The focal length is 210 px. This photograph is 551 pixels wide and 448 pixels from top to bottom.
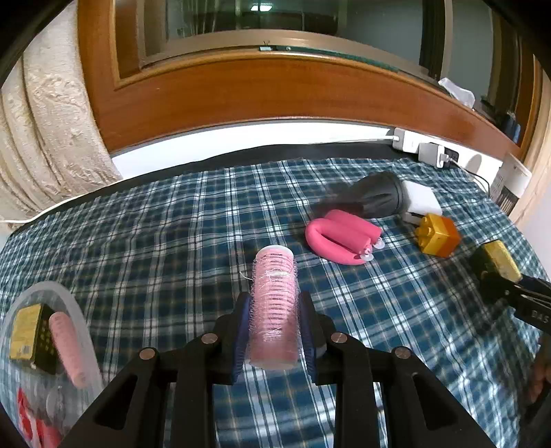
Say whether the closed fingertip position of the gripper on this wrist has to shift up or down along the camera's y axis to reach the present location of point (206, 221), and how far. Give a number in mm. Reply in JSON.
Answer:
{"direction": "up", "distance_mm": 57}

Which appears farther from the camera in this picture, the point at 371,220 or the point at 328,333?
the point at 371,220

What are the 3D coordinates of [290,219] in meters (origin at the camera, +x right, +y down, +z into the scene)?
(0.013, -0.024, 0.217)

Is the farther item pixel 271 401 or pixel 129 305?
pixel 129 305

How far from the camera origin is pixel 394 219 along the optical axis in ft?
0.73

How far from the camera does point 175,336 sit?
5.20 inches

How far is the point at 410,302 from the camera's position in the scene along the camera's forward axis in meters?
0.15

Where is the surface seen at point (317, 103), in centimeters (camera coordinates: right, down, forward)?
(6.5, -22.3, 28.4)

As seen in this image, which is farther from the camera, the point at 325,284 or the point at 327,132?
the point at 327,132

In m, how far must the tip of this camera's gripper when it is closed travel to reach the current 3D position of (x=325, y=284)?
0.05

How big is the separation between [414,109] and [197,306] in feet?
1.62

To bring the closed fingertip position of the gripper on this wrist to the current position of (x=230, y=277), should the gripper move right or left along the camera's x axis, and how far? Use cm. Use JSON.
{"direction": "left", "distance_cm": 3.8}

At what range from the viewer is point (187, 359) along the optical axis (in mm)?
60

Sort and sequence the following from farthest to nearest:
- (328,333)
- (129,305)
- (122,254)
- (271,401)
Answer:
(122,254) → (129,305) → (271,401) → (328,333)

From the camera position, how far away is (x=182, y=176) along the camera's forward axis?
0.914ft

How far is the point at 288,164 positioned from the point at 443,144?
447 millimetres

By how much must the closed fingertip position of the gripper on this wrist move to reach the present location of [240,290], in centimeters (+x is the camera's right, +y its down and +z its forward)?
(-2.9, 0.3, 3.1)

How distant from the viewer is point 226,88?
238mm

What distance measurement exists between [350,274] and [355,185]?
0.09 metres

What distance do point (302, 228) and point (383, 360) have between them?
0.16m

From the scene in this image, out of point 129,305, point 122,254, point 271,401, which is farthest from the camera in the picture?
point 122,254

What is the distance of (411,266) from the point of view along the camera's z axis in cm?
17.7

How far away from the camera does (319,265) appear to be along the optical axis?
179mm

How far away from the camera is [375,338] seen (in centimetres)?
13.4

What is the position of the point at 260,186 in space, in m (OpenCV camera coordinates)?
(-0.021, -0.069, 0.258)

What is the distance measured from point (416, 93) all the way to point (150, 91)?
470mm

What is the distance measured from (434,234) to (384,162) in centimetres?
20.8
